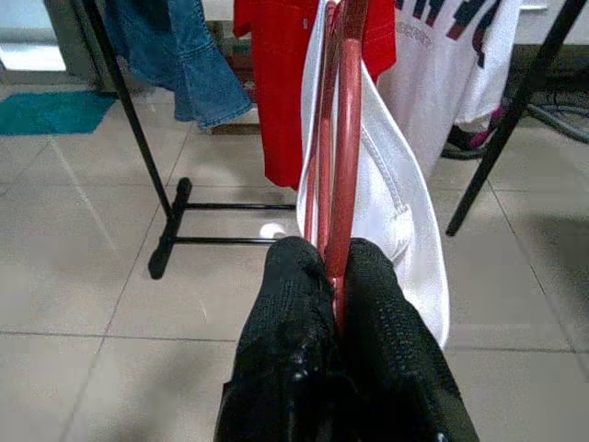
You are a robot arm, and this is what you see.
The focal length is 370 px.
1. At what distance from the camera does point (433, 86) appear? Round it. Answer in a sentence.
Point (433, 86) is at a depth of 69 centimeters.
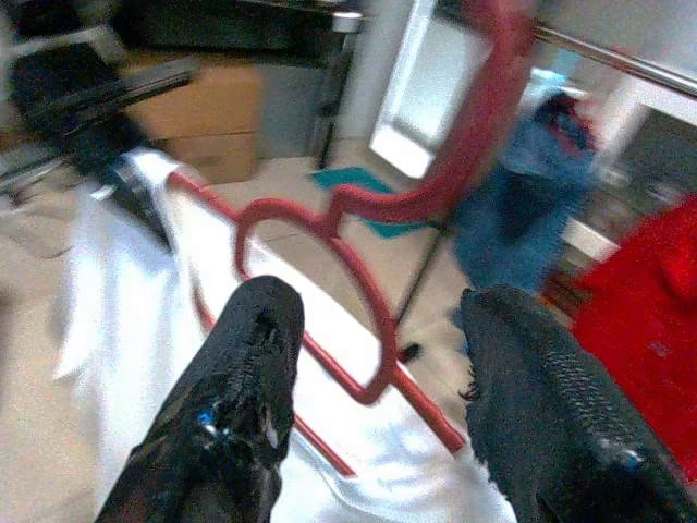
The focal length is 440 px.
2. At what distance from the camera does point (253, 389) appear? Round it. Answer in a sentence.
Point (253, 389) is at a depth of 6 centimeters.
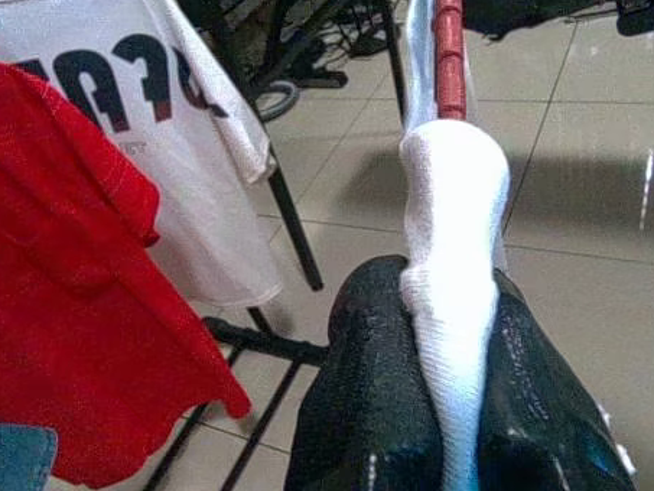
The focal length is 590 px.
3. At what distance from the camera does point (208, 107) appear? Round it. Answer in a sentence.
Point (208, 107) is at a depth of 76 centimeters.
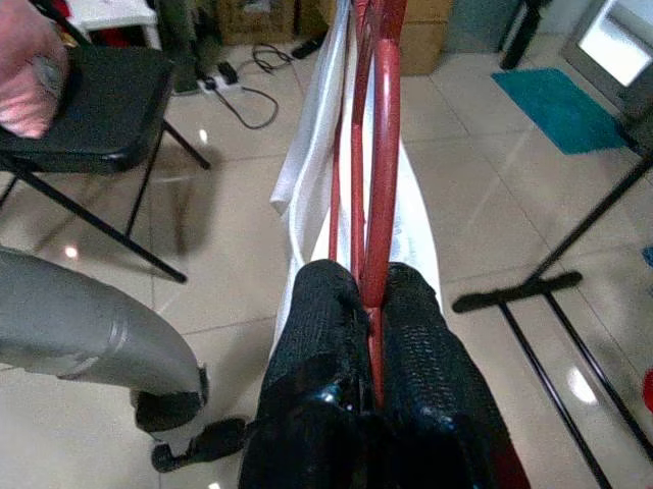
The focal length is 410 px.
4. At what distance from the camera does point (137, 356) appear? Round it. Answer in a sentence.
Point (137, 356) is at a depth of 43 centimeters.
